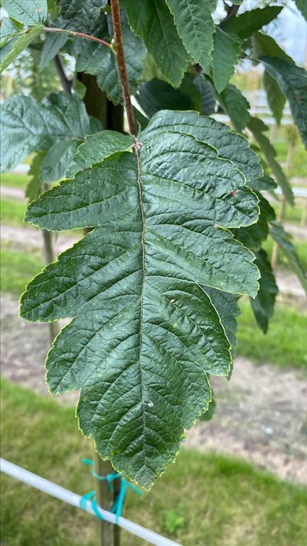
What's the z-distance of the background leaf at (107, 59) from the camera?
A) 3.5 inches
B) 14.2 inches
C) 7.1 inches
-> B) 14.2 inches
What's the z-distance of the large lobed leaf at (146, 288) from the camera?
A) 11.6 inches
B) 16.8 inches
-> A) 11.6 inches
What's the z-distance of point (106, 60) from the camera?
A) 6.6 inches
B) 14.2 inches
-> B) 14.2 inches
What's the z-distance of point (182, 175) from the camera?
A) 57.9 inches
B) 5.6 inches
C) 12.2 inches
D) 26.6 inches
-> C) 12.2 inches
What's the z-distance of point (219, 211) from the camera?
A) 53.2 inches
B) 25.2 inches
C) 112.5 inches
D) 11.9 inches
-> D) 11.9 inches
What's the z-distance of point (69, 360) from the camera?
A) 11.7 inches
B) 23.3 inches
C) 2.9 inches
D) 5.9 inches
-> A) 11.7 inches
